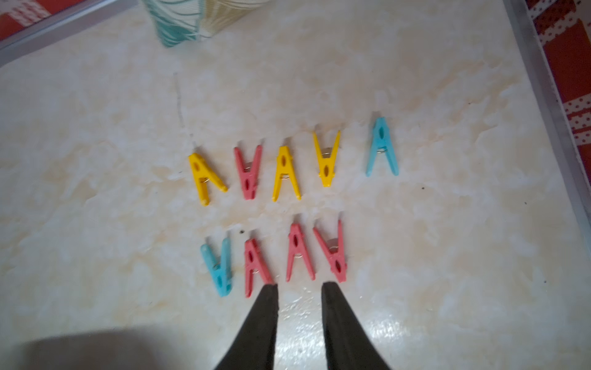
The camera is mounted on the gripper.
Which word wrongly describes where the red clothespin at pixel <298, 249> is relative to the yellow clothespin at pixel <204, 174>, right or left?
left
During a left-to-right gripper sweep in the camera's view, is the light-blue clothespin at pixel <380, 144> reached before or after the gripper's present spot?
after
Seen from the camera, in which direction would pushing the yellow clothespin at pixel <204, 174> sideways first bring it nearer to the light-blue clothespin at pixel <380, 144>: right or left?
right
